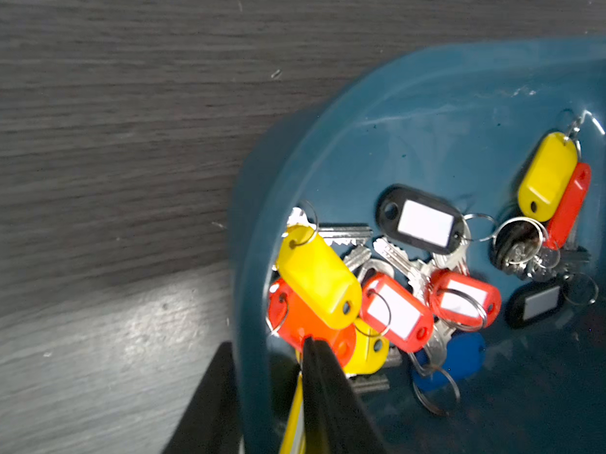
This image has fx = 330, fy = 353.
Judging from the image, the yellow tag at (553, 164) is about 4.1 cm long.
Ranking the red-tagged key at (391, 307) and the yellow tag at (553, 164) by depth, the farther comes out as the yellow tag.
